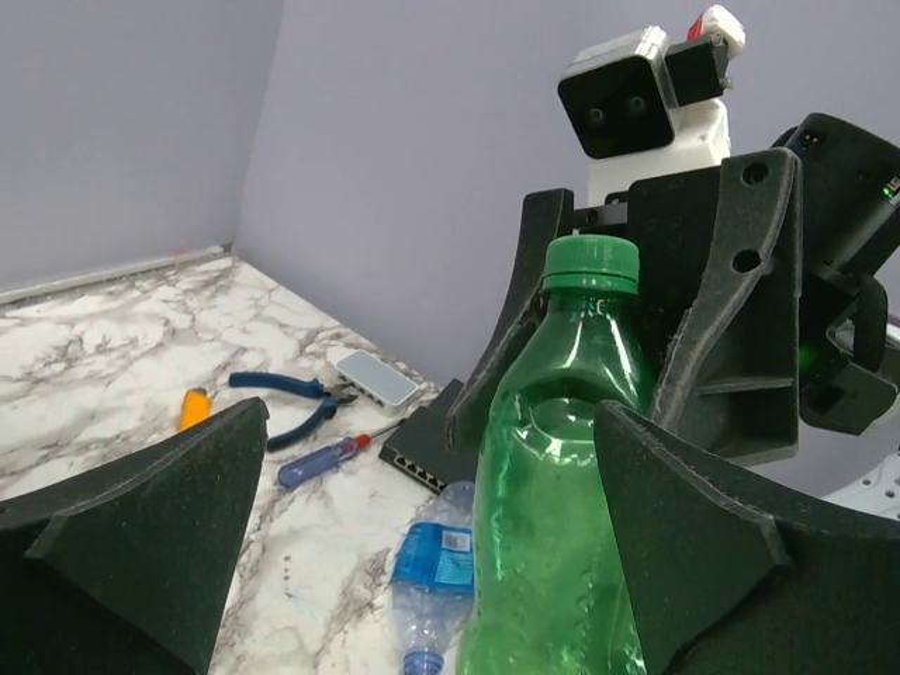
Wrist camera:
[INFO] the bottle at x=551, y=594 L/R: right
